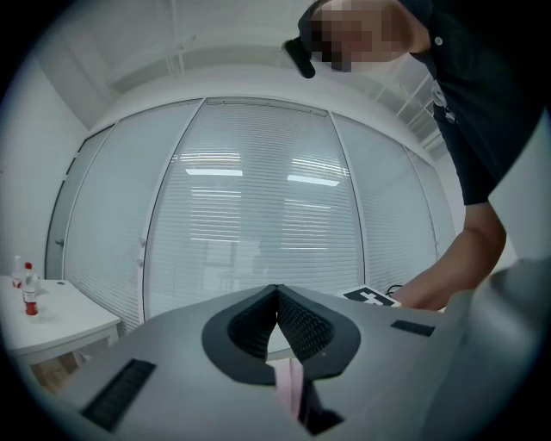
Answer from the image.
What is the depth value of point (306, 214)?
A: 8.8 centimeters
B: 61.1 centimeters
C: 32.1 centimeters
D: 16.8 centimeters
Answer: B
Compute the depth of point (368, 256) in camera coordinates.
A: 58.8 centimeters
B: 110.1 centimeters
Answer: A
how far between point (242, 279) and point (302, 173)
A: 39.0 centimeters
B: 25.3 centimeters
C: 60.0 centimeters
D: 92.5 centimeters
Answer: C
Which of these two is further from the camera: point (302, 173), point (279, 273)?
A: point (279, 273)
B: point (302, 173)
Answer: B
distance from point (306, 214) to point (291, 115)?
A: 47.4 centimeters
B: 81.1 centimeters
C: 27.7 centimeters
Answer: B
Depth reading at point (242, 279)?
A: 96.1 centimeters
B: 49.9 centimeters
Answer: B
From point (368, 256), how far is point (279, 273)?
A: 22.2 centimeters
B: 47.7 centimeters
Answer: B
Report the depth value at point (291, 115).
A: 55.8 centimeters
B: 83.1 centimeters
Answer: B
